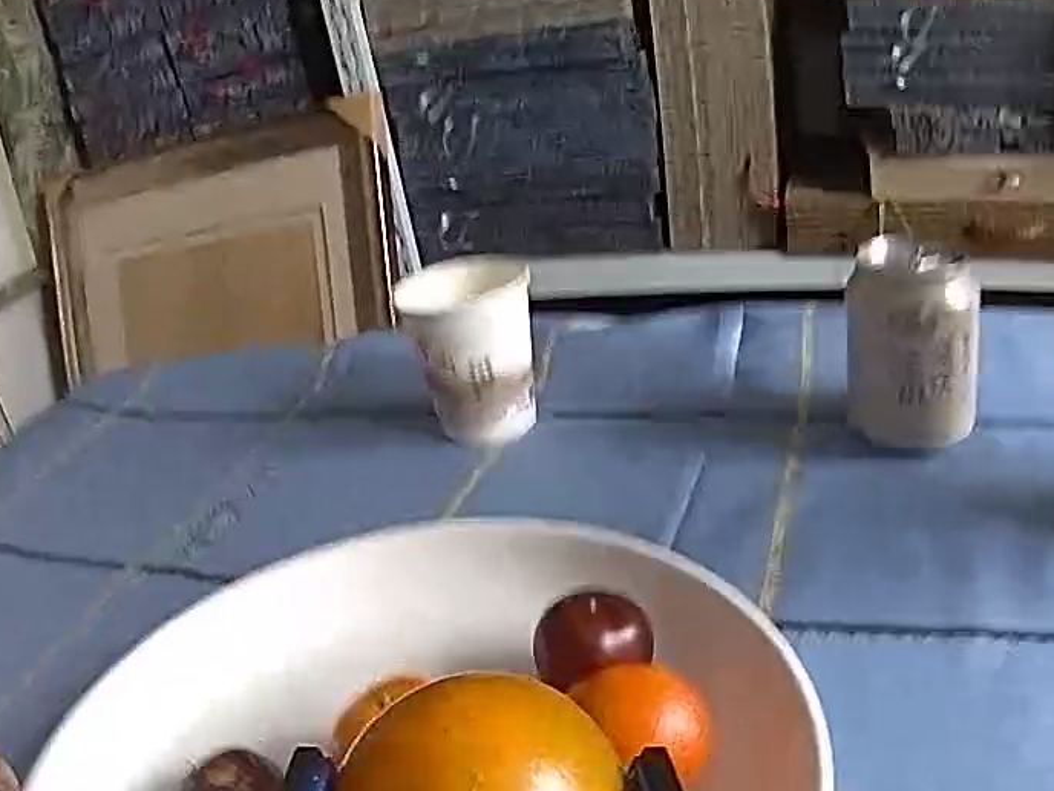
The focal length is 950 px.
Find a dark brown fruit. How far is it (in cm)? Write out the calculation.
Location: (595, 629)
Edge pixels: (534, 653), (645, 614)
Size in pixels = √((645 − 534)² + (653 − 614)²) = 118 px
Physical size ≈ 3.9 cm
Distance = focal length × physical size ÷ size in pixels = 950 × 3.9 ÷ 118 = 31.4 cm
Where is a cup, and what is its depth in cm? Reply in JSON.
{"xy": [466, 310], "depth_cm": 46.3}
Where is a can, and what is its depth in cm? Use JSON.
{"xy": [909, 296], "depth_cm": 37.9}
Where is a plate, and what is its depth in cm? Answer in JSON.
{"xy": [262, 664], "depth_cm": 35.7}
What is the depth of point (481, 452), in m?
0.500
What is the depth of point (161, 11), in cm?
134.7
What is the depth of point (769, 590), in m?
0.361
